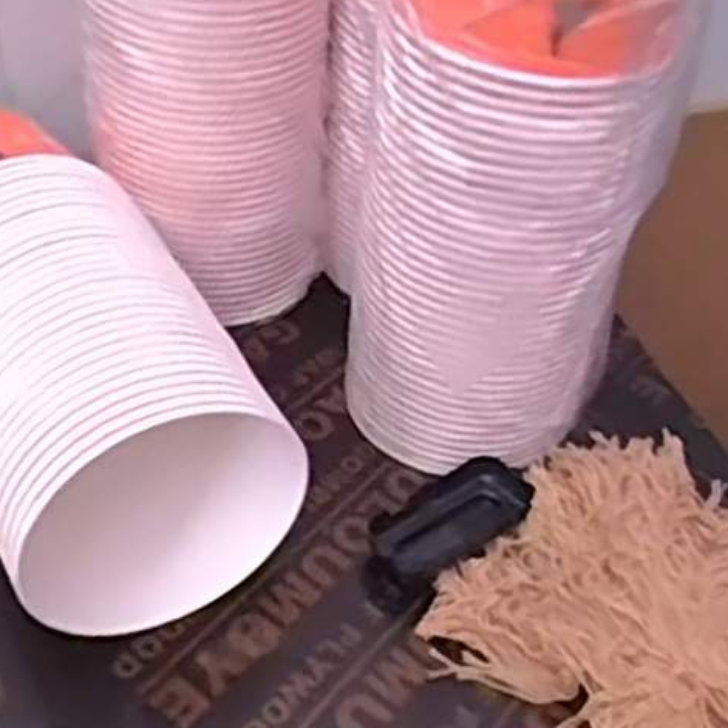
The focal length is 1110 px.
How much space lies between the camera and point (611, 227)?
623mm

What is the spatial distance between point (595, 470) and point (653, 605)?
4.25 inches

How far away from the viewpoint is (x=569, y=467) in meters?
0.716

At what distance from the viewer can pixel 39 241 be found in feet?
2.082

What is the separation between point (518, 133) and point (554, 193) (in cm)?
4.3

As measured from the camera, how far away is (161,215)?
2.533 ft

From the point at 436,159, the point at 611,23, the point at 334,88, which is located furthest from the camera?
the point at 334,88

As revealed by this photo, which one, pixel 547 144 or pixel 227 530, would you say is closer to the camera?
pixel 547 144

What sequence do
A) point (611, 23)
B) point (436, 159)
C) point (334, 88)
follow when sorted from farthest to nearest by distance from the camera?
point (334, 88)
point (436, 159)
point (611, 23)

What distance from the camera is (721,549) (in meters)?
0.675

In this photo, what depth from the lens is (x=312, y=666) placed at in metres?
0.635

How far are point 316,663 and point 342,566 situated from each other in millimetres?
73

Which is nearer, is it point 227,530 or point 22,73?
point 227,530

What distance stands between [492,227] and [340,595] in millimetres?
239

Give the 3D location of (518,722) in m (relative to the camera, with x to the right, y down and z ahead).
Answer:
(0.086, 0.199, 0.624)

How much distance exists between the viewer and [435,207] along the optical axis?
0.619m

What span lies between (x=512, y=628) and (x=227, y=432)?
19.8 cm

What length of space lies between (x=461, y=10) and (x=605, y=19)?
0.070 meters

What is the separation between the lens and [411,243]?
641 millimetres

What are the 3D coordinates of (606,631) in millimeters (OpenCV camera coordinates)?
(135, 148, 620)

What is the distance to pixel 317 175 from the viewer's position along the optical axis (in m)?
0.820

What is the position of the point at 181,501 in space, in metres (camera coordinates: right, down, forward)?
(-0.099, 0.075, 0.614)

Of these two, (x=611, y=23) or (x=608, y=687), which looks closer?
(x=611, y=23)
